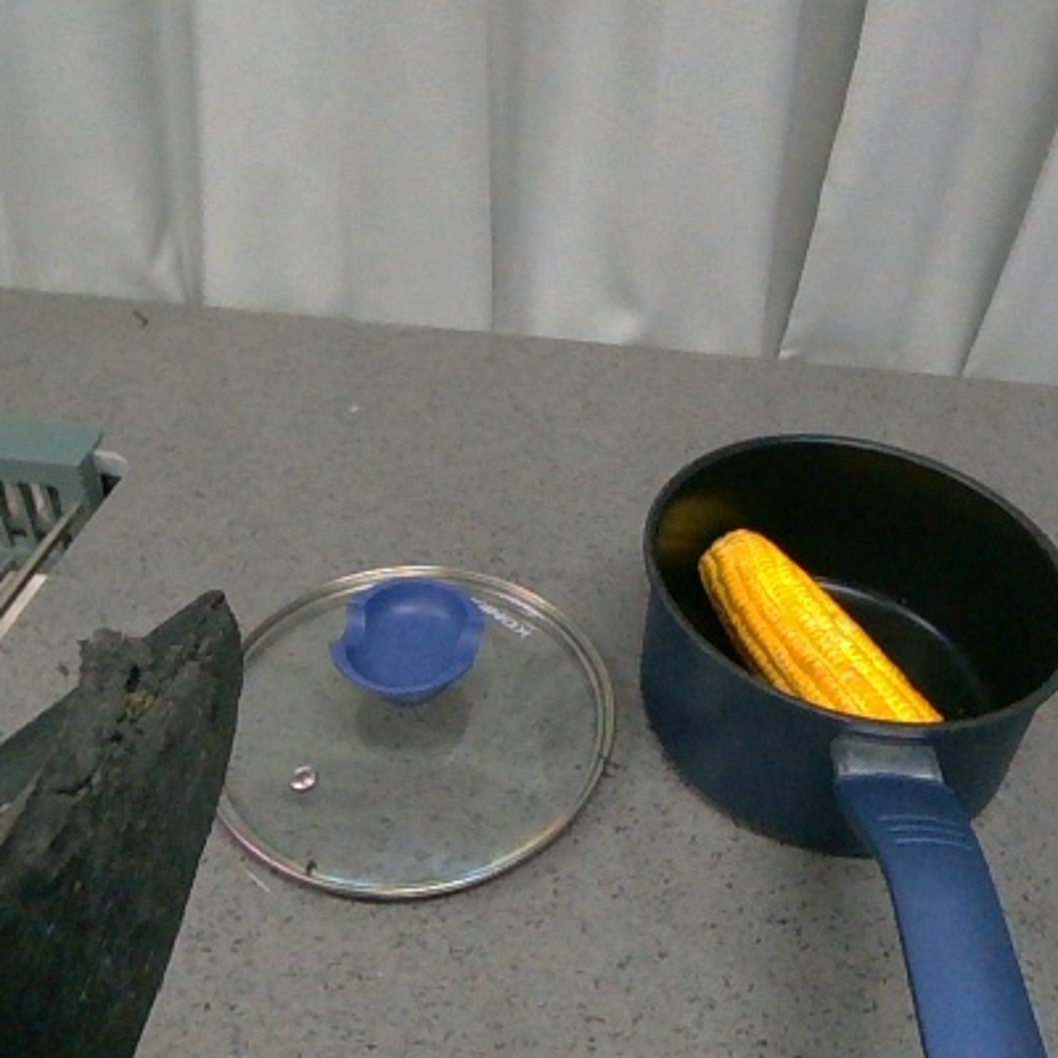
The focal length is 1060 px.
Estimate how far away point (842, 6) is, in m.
0.595
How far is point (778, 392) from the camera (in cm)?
68.3
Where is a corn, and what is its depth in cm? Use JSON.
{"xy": [797, 636], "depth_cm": 41.3}
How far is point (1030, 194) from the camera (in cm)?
64.5
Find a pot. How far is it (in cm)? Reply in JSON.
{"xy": [956, 583], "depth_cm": 47.4}
